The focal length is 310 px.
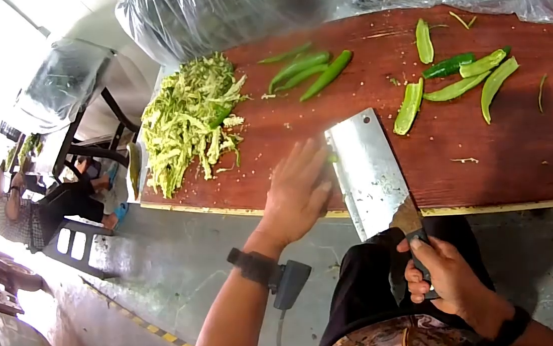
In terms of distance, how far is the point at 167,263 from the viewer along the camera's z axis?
1.54 m

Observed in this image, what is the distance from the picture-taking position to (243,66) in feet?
2.18

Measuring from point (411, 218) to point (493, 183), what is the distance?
121 millimetres

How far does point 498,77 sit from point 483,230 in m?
0.78

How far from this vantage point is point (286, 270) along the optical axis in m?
0.40

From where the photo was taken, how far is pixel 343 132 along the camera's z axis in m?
0.46

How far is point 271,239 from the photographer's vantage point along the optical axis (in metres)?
0.41

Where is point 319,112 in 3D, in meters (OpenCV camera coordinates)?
(0.071, -0.100, 0.503)

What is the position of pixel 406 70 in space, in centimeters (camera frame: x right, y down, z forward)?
(20.8, -16.6, 45.0)

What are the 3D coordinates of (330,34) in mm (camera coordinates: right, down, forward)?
(103, -274, 561)

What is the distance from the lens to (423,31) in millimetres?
450

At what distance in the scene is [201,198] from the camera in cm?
57.2

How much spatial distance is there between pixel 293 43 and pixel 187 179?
349 mm

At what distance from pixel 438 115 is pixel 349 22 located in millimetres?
286

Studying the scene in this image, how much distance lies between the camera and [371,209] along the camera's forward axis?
1.315 ft

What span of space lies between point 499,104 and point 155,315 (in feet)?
5.52

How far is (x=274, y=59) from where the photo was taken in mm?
599
